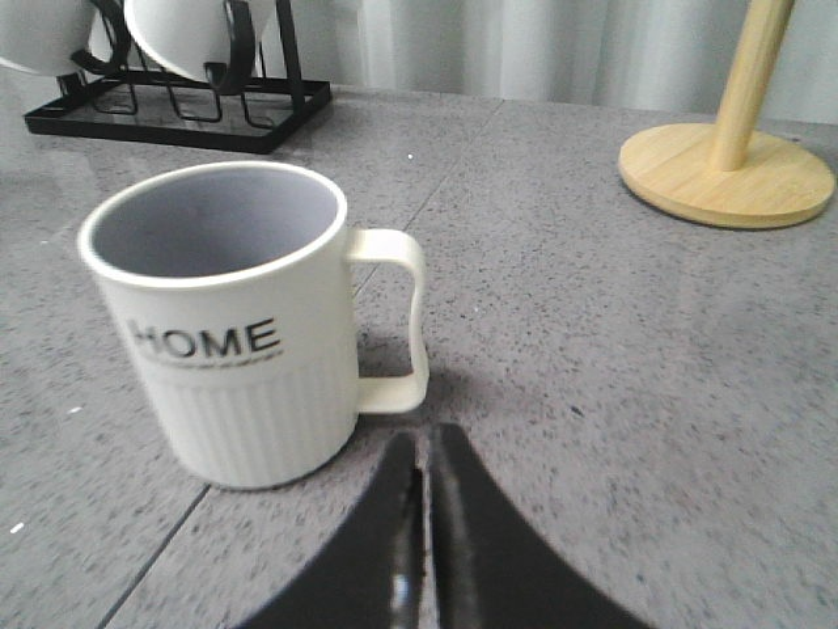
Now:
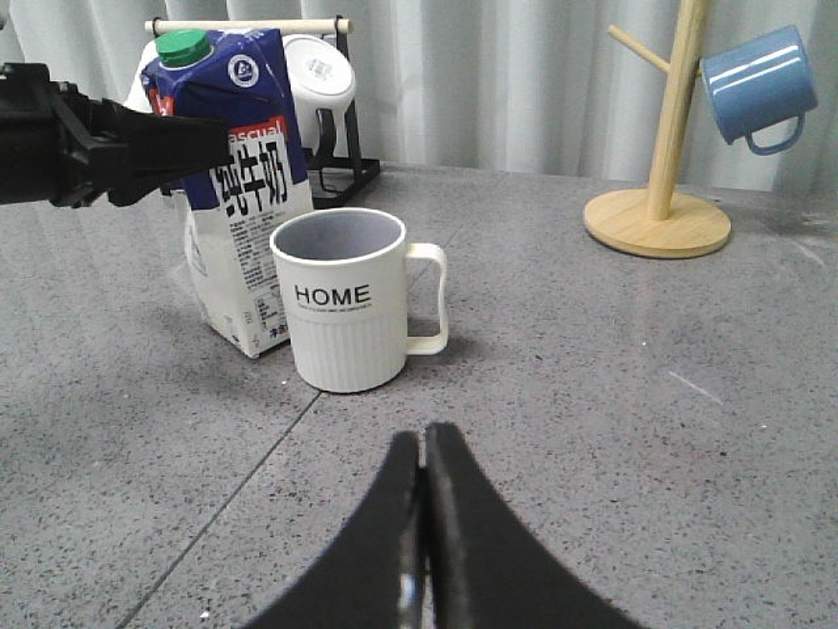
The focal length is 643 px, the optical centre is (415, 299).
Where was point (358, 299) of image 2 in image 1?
[254, 345]
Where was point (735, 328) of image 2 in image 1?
out of view
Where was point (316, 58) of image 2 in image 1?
out of view
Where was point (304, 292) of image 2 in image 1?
[148, 335]
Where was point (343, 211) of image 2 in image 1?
[238, 169]
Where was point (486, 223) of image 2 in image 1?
[479, 174]
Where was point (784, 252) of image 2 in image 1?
out of view
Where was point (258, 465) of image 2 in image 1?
out of view
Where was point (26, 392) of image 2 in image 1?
out of view
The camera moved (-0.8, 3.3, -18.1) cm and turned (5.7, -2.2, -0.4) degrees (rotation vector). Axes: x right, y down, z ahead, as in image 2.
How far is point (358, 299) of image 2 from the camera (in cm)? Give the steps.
In image 1: (254, 345)
Lens distortion: small
Without the rotation = (254, 345) rotated by (-5.7, 2.2, 0.4) degrees = (278, 408)
Disparity in y = 408 - 299 = 109 px
Pixels from centre = 408 - 299 = 109 px
Depth = (focal length · move down - pixels from centre · move ahead) / disparity = (643 · 3.3 - 109 · (-18.1)) / 109 = (2121.9 - (-1972.9)) / 109 = 4094.8 / 109 = 37.6 cm
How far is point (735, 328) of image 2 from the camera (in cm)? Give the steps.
In image 1: out of view, so can't triangulate
Estimated depth ≈ 46.1 cm
